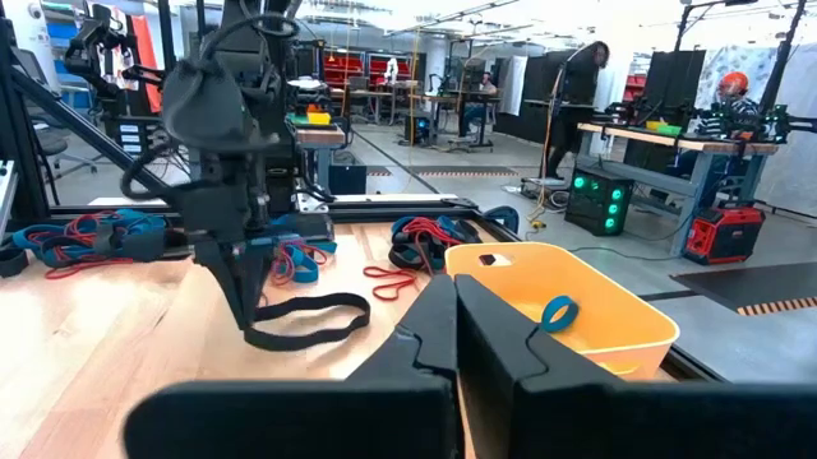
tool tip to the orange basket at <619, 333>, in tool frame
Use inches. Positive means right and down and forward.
[7.3, 6.7, 9.0]
